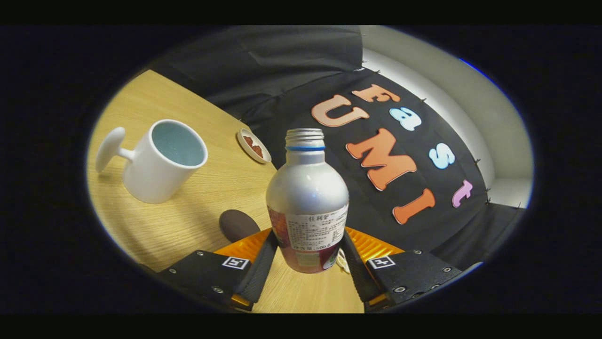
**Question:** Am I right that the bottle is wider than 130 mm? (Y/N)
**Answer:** N.

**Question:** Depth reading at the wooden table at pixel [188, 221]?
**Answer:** 158 mm.

